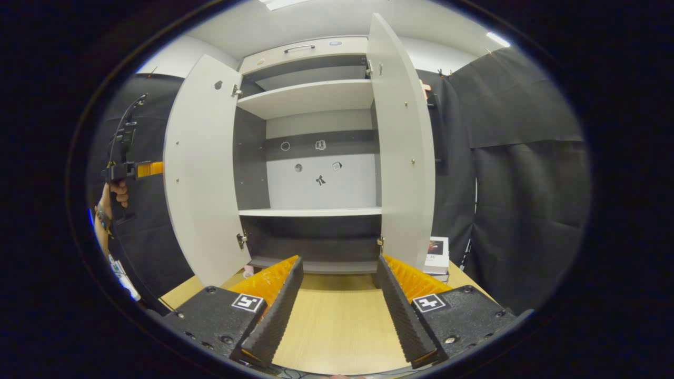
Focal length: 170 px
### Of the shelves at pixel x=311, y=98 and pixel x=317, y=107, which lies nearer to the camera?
The shelves at pixel x=311, y=98.

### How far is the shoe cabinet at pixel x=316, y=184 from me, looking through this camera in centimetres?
About 74.1 centimetres.

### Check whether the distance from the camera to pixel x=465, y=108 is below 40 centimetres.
No.

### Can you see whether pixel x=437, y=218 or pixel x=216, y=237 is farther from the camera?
Pixel x=437, y=218.

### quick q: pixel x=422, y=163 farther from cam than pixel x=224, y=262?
No.

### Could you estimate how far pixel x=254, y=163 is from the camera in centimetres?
About 61.9 centimetres.

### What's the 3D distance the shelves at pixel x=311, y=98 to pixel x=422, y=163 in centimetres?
About 49.9 centimetres.

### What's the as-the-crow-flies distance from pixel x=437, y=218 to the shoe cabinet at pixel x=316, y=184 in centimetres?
About 75.3 centimetres.

